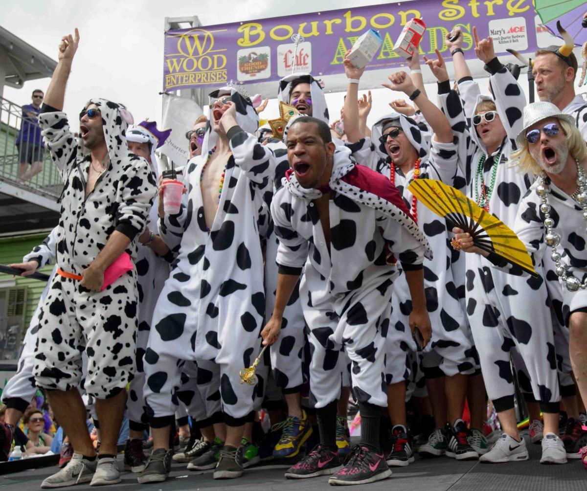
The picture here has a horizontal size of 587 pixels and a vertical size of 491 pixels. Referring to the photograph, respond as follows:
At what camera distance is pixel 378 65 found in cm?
853

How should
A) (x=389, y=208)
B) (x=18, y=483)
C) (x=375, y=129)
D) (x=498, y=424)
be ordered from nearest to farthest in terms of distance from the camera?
(x=389, y=208), (x=18, y=483), (x=375, y=129), (x=498, y=424)

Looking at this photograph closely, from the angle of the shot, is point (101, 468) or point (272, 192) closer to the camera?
point (101, 468)

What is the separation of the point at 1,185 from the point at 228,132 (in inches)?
413

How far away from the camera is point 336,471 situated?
3.40 m

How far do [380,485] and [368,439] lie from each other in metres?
0.31

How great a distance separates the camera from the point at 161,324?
3.85 metres

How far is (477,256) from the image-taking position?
148 inches

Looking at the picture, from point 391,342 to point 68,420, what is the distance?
187 cm

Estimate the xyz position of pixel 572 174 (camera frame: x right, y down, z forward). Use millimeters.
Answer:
(1376, -348, 3273)

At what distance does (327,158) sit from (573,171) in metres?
1.21

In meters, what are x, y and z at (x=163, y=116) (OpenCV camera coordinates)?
(-1.71, -1.69, 8.73)

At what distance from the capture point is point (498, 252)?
3.17 meters

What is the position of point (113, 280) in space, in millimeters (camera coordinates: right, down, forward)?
(-998, 197, 3688)

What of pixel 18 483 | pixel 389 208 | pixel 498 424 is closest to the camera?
pixel 389 208

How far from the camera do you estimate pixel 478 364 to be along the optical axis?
13.2ft

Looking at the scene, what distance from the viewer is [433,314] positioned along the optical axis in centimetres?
397

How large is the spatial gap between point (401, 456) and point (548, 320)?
106 centimetres

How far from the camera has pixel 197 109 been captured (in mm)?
8758

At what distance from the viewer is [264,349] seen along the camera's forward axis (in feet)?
11.9

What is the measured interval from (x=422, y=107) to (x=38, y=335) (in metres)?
2.59

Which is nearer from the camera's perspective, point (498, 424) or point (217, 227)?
point (217, 227)

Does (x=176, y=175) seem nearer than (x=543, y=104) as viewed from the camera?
No
